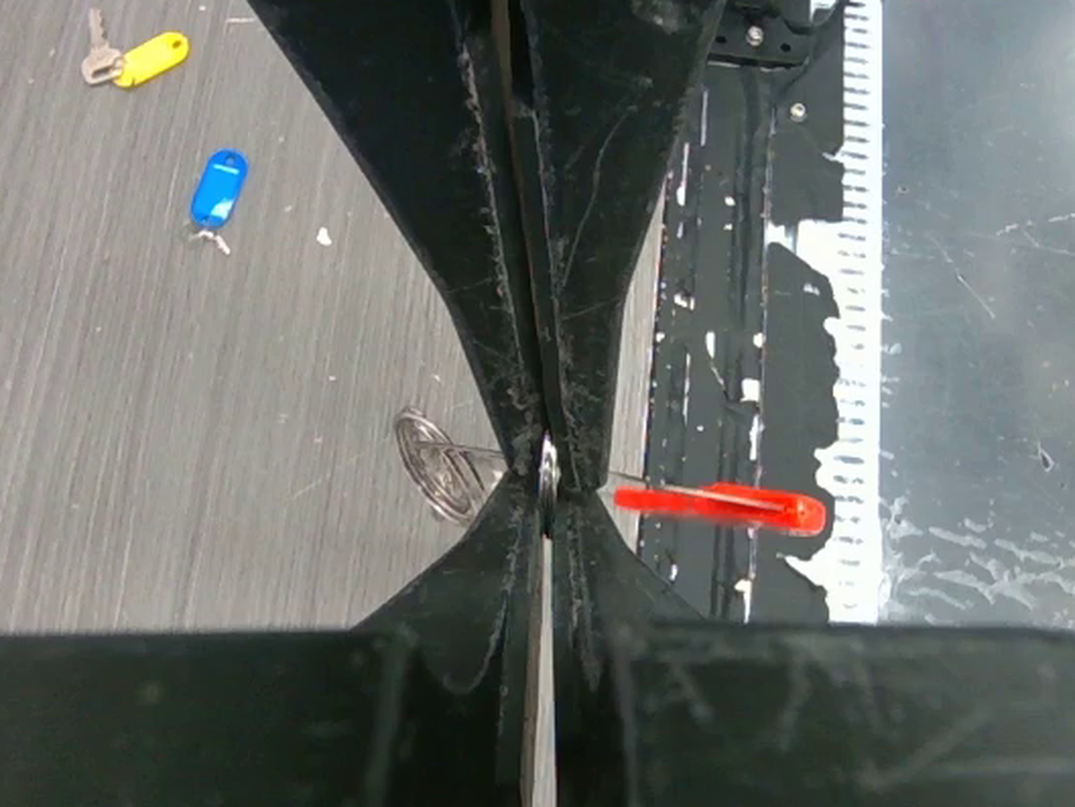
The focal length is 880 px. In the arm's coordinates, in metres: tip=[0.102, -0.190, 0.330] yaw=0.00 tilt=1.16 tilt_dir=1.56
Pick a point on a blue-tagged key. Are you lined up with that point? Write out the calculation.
Blue-tagged key: pixel (218, 190)
Going straight down, the gripper lands at: (541, 486)
Offset right in the picture ≈ -0.180 m
Offset up in the picture ≈ 0.219 m
Picture right, in the arm's axes = (cos(yaw), sin(yaw)) = (cos(0.00), sin(0.00)) = (1.000, 0.000)
Picture up, in the arm's axes = (-sin(yaw), cos(yaw)) = (0.000, 1.000)
Move = offset right × picture right + offset up × picture up = -0.180 × (1.000, 0.000) + 0.219 × (0.000, 1.000) = (-0.180, 0.219) m
Target = tip + move = (0.102, -0.190) + (-0.180, 0.219) = (-0.078, 0.029) m
Distance to move = √((-0.180)² + 0.219²) = 0.283 m
Lined up (within 0.02 m)? 0.283 ≥ 0.02, so no
